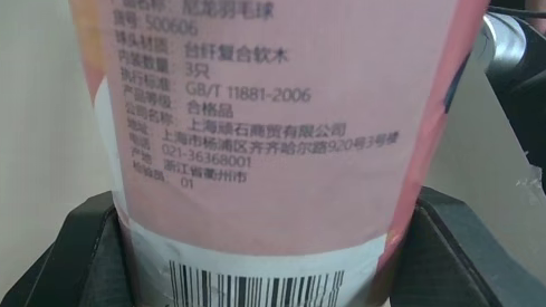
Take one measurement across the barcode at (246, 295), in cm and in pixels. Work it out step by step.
True size ≈ 2.6 cm
Opposite edges: (172, 292), (337, 300)
Apparent size = √((337 − 172)² + (300 − 292)²) = 165 px
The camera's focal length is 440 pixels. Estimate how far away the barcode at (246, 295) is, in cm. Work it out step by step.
Depth = focal length × true size / apparent size = 440 × 2.6 / 165 = 6.9 cm
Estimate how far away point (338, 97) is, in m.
0.052
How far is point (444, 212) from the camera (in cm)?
7.0
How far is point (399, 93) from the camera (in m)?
0.054
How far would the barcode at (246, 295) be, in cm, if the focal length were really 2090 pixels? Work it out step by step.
Depth = focal length × true size / apparent size = 2090 × 2.6 / 165 = 32.9 cm
